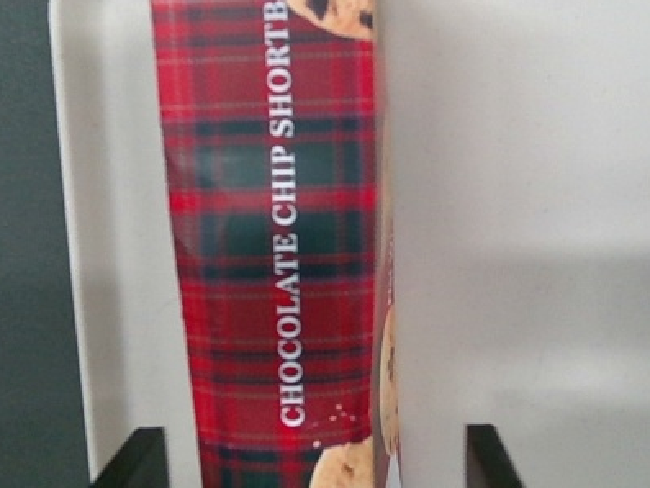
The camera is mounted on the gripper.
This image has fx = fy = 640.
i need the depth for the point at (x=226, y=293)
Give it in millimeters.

About 117 mm.

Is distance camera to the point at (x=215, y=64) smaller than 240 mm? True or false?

True.

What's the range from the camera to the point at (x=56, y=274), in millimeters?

About 217 mm.

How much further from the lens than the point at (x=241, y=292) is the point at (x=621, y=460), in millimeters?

About 94 mm.

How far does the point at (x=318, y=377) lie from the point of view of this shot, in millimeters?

About 119 mm.

